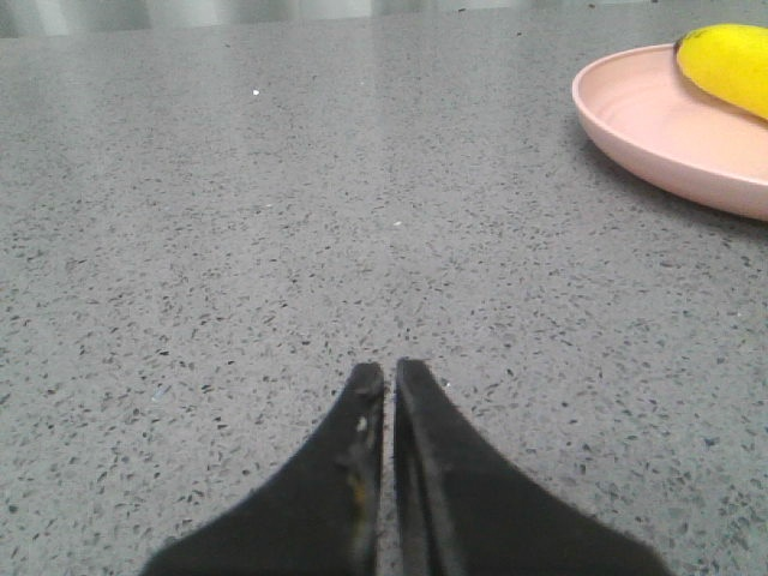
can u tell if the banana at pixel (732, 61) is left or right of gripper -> right
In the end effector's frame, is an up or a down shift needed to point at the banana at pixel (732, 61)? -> up
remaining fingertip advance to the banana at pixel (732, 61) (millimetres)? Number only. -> 241
